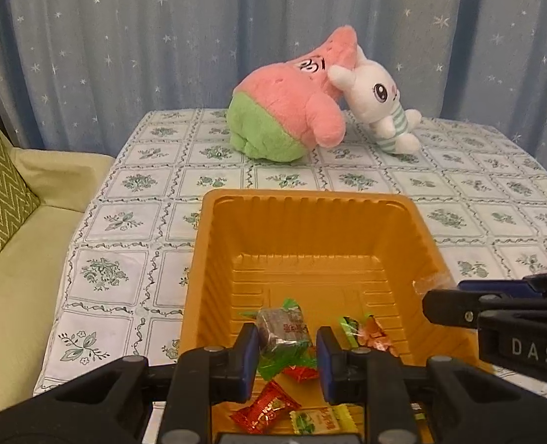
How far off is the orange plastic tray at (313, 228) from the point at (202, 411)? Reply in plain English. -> The segment joining the point at (202, 411) and the orange plastic tray at (313, 228) has a length of 31.2 centimeters.
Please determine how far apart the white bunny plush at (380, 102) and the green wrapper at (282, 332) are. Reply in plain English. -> Going straight from the white bunny plush at (380, 102) to the green wrapper at (282, 332) covers 45.4 centimeters.
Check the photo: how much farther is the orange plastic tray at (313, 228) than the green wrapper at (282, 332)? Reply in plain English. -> How much farther the orange plastic tray at (313, 228) is than the green wrapper at (282, 332) from the camera: 22.6 centimeters.
